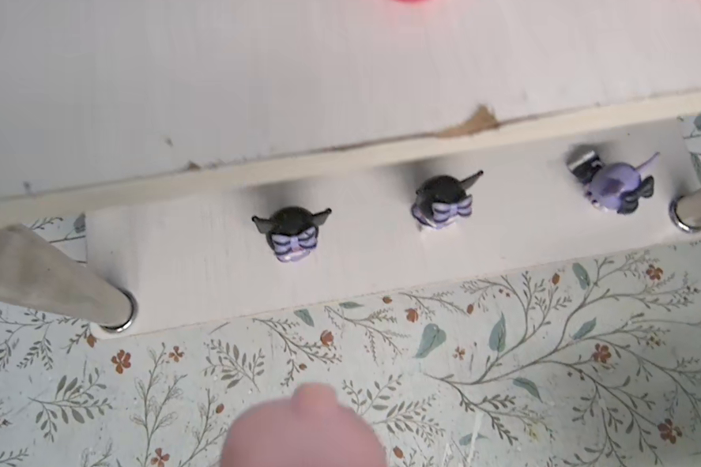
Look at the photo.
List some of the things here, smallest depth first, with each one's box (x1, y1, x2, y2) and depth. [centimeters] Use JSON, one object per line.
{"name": "small purple black figurine", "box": [252, 206, 332, 262], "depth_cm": 35.7}
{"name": "small purple black figurine", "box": [411, 171, 483, 230], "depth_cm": 37.5}
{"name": "small purple black figurine", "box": [567, 147, 659, 214], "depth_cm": 39.8}

